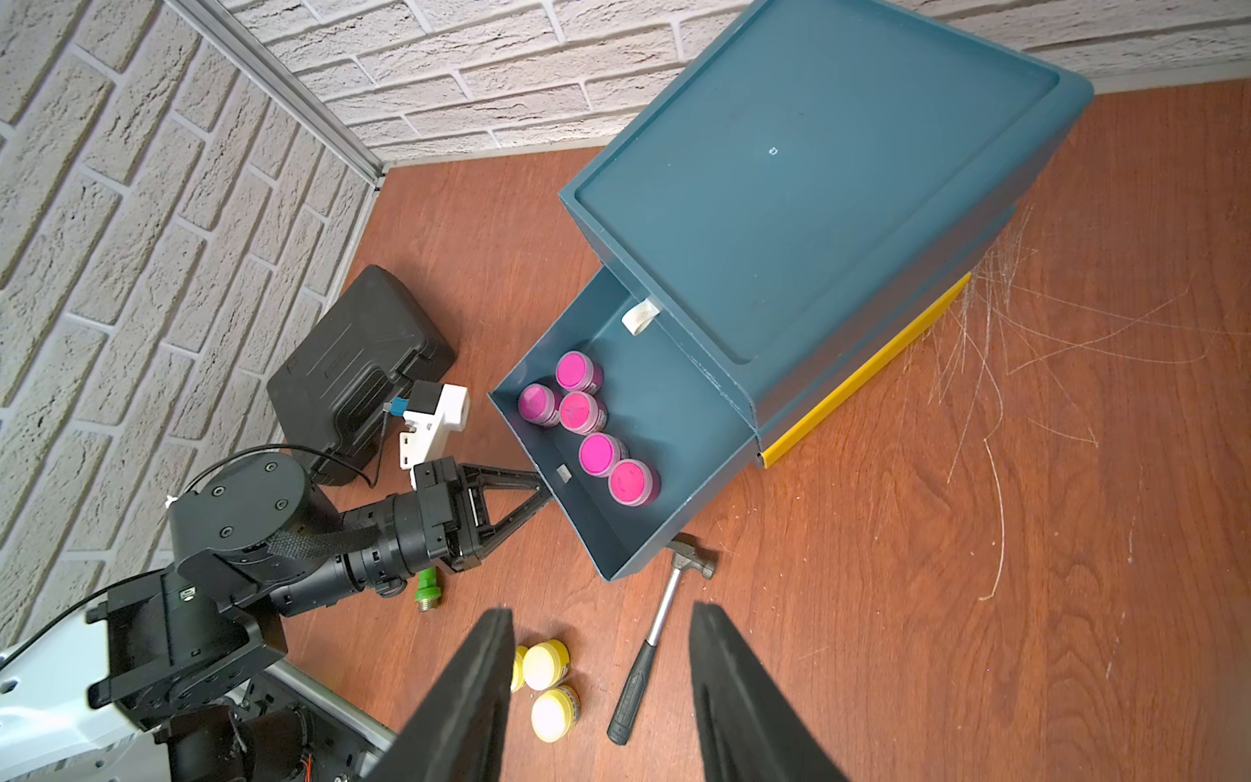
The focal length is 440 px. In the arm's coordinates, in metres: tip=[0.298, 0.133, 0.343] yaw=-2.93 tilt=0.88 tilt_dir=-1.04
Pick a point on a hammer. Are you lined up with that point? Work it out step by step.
Hammer: pixel (688, 560)
Where the gripper would land if lowered vertically: (735, 578)
Error right in the picture ~ -0.039 m
Error up in the picture ~ 0.013 m
Picture right, in the arm's axes = (cos(yaw), sin(yaw)) = (cos(-2.93), sin(-2.93)) = (-0.978, -0.210)
Picture up, in the arm's axes = (-sin(yaw), cos(yaw)) = (0.210, -0.978)
Move = error right * picture right + error up * picture up = -0.039 * (-0.978, -0.210) + 0.013 * (0.210, -0.978) = (0.041, -0.005) m
Target = tip + move = (0.298, 0.133) + (0.041, -0.005) = (0.339, 0.128) m
Distance to move = sqrt(0.041**2 + (-0.005)**2) = 0.041 m
Lined up (within 0.02 m)? 0.041 >= 0.02, so no
